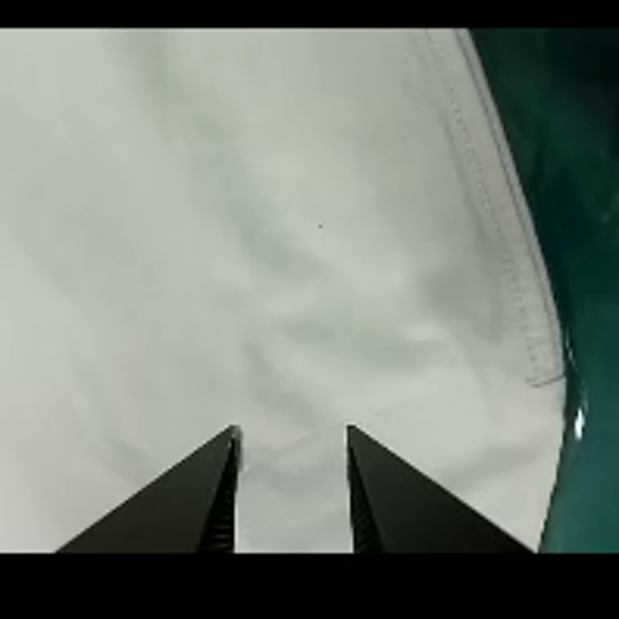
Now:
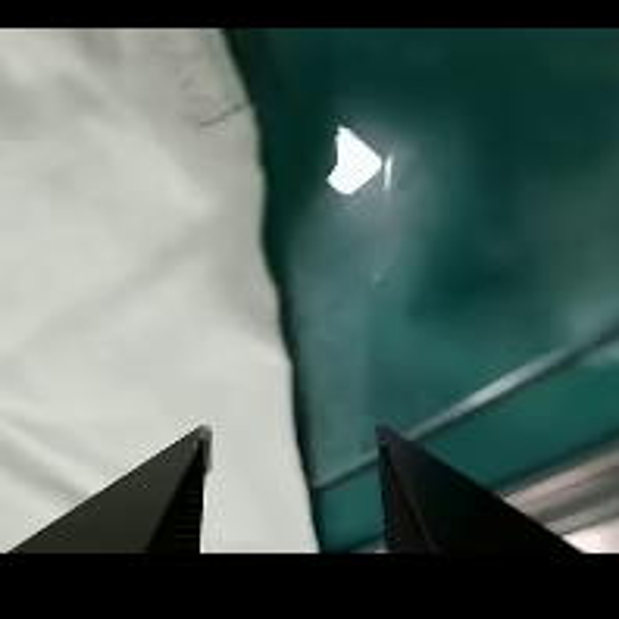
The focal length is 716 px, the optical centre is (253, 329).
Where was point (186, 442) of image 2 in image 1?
on the gripper
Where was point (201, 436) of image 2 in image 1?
on the gripper
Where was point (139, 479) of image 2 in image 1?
on the gripper
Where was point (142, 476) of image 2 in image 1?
on the gripper
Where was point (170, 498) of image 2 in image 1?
on the gripper
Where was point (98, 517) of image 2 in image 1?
on the gripper
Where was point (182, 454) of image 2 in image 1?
on the gripper
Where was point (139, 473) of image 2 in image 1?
on the gripper
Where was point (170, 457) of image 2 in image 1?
on the gripper
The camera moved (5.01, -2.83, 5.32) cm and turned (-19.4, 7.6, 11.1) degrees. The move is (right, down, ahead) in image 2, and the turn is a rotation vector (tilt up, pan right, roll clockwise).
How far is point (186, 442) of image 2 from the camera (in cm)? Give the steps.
Match in image 1: it moves with the camera, so can't triangulate
Estimated depth: about 15.4 cm
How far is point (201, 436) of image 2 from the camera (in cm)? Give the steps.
Match in image 1: it moves with the camera, so can't triangulate
Estimated depth: about 16.1 cm
